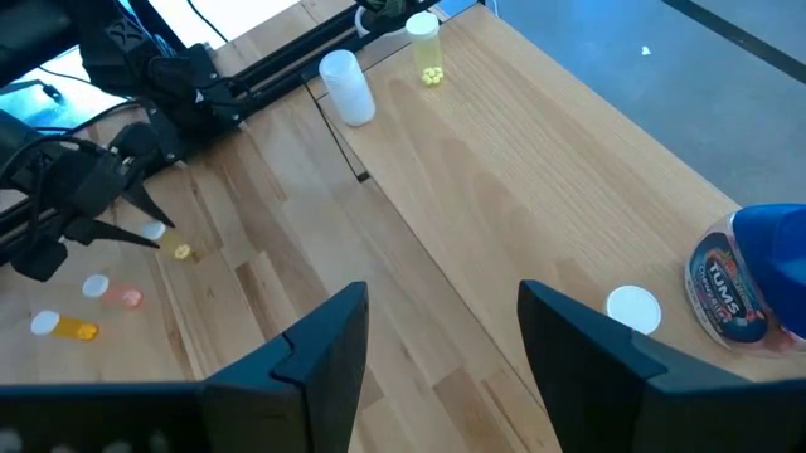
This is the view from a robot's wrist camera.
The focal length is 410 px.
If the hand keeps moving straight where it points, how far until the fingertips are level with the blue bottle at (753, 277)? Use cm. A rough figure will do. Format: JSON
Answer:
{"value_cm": 8}
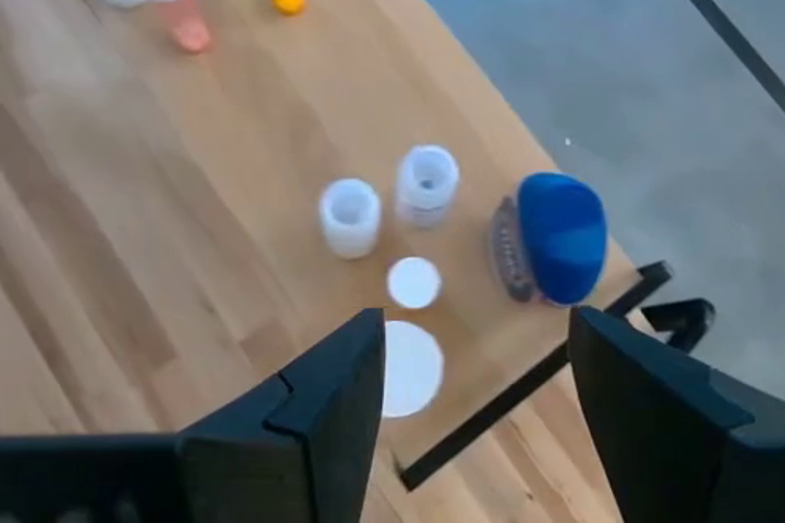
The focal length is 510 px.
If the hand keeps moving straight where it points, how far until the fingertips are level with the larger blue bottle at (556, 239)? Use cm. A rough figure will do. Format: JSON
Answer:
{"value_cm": 14}
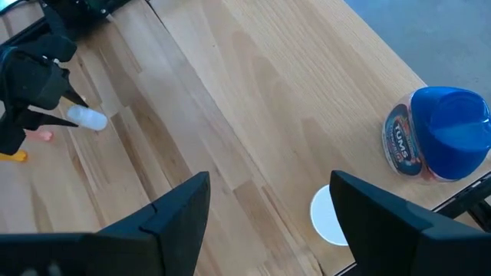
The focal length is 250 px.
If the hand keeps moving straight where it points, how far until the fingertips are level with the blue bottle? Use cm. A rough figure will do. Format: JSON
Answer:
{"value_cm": 6}
